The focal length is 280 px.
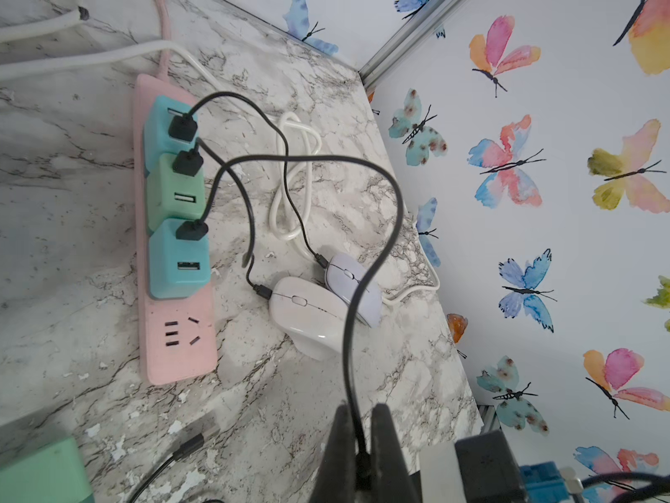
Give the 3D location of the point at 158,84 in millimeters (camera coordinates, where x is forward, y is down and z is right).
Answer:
(250, -130, -146)

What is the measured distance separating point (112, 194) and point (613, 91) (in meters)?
0.636

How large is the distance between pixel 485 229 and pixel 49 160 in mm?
598

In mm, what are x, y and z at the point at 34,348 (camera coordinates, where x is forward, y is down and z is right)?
(179, 54, -177)

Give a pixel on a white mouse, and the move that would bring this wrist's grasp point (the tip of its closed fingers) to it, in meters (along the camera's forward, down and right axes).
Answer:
(305, 313), offset (0.197, 0.008, -0.035)

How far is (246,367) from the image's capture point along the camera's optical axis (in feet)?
0.847

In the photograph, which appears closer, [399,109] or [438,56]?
[438,56]

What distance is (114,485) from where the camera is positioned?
0.183 metres

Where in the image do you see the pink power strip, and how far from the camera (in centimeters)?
(176, 344), 20.3 centimeters

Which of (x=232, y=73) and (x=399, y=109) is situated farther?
(x=399, y=109)

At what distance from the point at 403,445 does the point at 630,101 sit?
56.4cm

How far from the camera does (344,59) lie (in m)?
0.581

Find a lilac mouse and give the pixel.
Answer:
[353,283]

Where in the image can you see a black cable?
(351,322)

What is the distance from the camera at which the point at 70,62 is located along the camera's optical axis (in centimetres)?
23.1

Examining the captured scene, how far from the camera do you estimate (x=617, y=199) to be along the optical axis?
407 millimetres

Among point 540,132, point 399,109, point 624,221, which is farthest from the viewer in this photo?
point 399,109

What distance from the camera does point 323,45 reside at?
1.738ft

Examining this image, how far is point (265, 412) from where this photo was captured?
0.258 metres

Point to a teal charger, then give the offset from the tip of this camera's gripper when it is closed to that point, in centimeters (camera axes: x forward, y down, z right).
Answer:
(179,262), offset (8.7, -4.6, -10.2)

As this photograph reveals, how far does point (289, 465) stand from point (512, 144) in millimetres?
564

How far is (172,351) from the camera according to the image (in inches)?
7.90
